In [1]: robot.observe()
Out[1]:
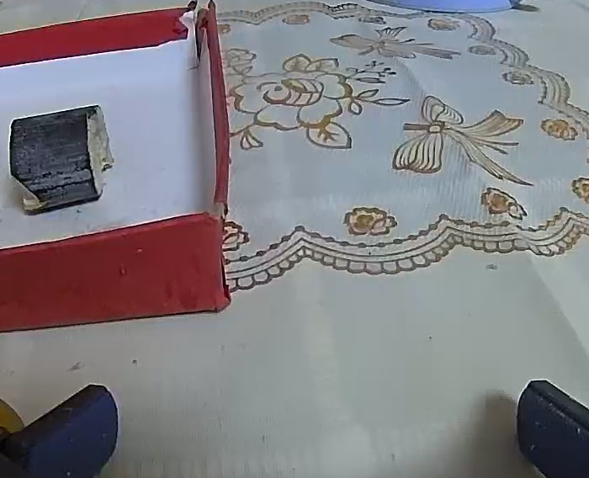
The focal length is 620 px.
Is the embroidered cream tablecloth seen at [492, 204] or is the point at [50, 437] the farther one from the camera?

The embroidered cream tablecloth seen at [492, 204]

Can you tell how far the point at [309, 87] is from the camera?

314 mm

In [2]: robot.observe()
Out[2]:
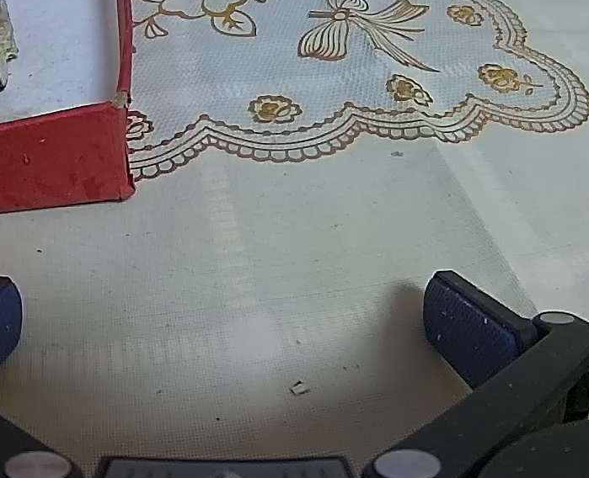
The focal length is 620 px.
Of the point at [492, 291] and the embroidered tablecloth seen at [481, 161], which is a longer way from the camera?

The embroidered tablecloth seen at [481, 161]

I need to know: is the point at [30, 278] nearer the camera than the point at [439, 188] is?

Yes

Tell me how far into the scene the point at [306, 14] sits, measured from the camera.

268 mm

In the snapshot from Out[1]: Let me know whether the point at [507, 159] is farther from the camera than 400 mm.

No

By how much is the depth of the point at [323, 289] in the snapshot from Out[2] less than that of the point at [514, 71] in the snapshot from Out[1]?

165 mm

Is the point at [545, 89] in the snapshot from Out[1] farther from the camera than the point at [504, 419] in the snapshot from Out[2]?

Yes

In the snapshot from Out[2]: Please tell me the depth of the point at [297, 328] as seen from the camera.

157 mm

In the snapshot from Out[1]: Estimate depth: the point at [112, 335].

180 mm

